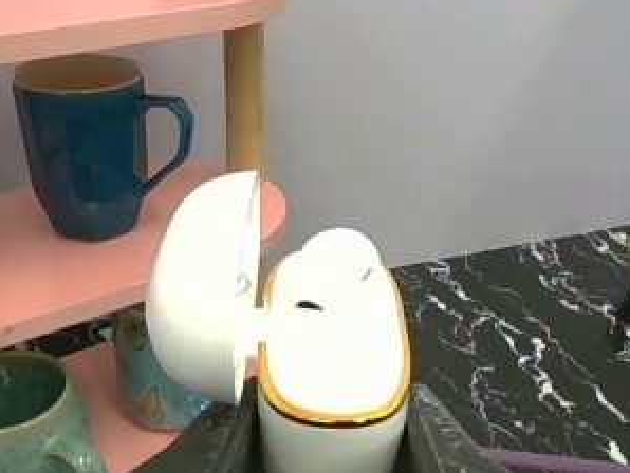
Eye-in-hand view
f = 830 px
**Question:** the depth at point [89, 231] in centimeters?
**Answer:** about 57.0 cm

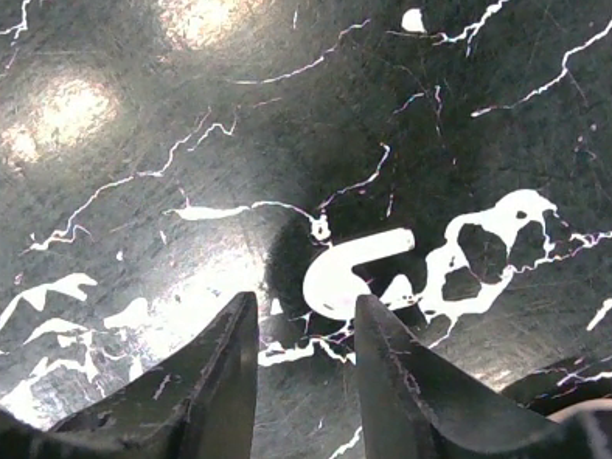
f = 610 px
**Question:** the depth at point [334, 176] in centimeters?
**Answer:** about 16.1 cm

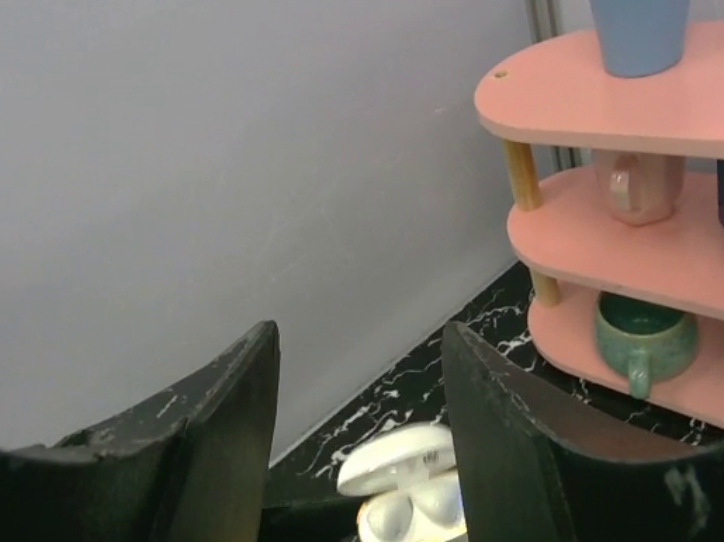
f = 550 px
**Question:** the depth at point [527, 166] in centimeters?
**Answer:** about 59.3 cm

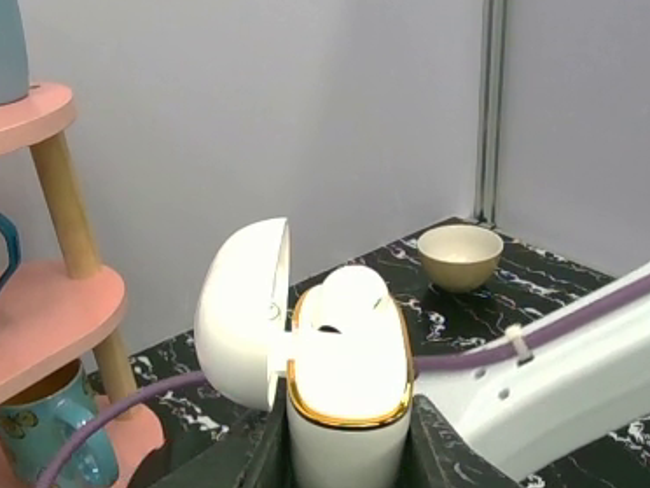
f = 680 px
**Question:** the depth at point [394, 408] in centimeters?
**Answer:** about 11.3 cm

